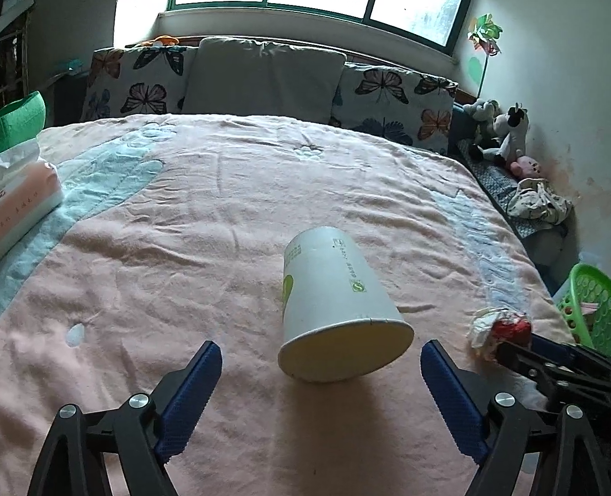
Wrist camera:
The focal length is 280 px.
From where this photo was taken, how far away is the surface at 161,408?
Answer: roughly 2.6 inches
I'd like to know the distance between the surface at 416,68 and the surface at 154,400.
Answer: roughly 82.4 inches
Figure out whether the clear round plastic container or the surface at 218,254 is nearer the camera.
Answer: I don't see the clear round plastic container anywhere in the frame.
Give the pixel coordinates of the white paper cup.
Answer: 336,305
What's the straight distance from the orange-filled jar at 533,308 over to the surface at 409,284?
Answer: I can't answer that: there isn't an orange-filled jar in the photo.
